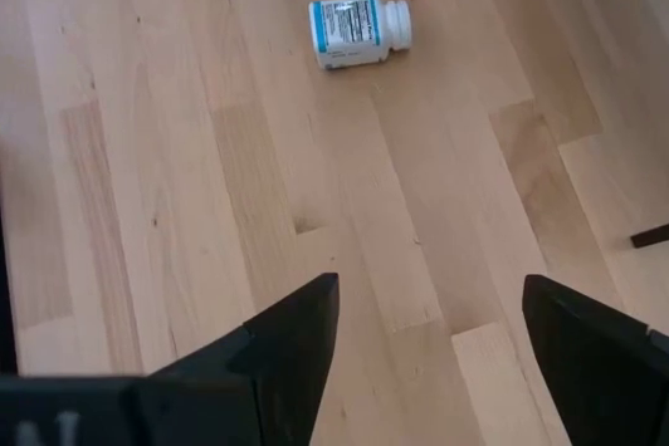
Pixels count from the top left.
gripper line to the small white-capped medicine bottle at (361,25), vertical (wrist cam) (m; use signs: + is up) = 0.087
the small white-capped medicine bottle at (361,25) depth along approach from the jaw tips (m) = 0.277
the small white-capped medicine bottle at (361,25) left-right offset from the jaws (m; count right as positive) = -0.039
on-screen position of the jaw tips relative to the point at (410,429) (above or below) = above
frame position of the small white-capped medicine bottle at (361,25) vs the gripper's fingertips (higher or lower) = higher
